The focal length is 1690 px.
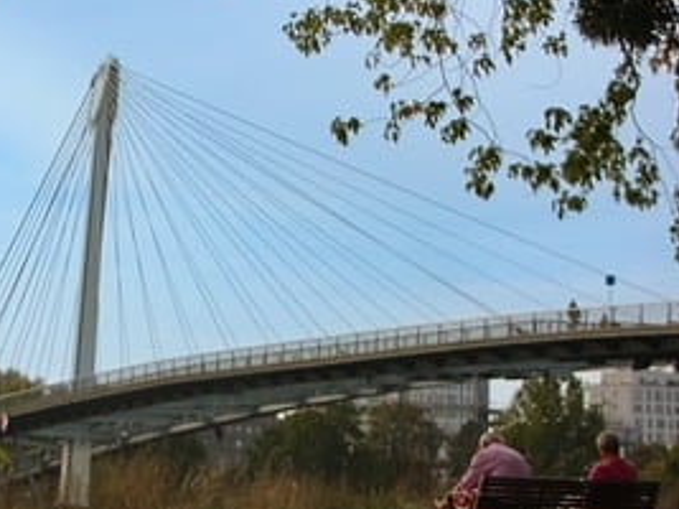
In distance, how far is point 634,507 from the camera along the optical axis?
1293 centimetres

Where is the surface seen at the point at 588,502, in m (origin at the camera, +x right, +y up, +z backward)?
(1.85, -1.85, -12.77)

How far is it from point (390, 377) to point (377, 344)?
5.07 feet

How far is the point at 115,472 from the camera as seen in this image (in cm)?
1521

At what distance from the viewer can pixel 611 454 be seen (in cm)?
1427

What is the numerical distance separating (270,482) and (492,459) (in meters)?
2.88

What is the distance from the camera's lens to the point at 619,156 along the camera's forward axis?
12.3 metres

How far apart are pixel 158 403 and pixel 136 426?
51.8 inches

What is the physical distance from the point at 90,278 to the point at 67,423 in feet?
19.0

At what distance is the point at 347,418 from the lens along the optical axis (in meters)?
71.9

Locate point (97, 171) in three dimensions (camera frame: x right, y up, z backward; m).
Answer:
(-6.69, 2.29, -46.47)

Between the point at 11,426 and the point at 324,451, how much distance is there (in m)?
23.5

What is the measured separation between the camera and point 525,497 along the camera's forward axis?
40.5ft

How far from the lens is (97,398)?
48.7 meters

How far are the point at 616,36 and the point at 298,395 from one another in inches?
1876

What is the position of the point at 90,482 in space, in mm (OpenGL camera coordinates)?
(-2231, -2042, -15002)

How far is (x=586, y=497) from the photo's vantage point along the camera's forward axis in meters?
12.8

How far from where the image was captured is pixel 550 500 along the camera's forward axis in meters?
12.5
